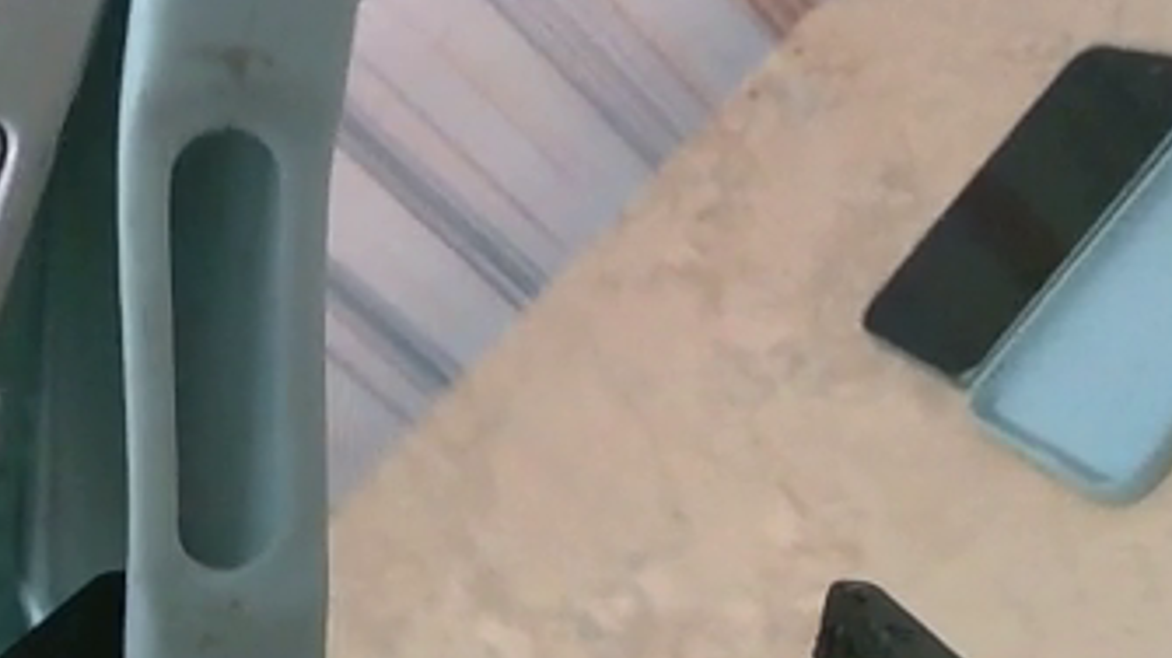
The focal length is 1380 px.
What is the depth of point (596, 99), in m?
0.795
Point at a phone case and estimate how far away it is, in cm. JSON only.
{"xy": [1124, 358], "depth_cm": 43.7}
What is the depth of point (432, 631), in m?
0.613
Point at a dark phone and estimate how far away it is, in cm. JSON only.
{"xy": [1117, 103], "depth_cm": 50.8}
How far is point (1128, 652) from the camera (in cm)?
37.6
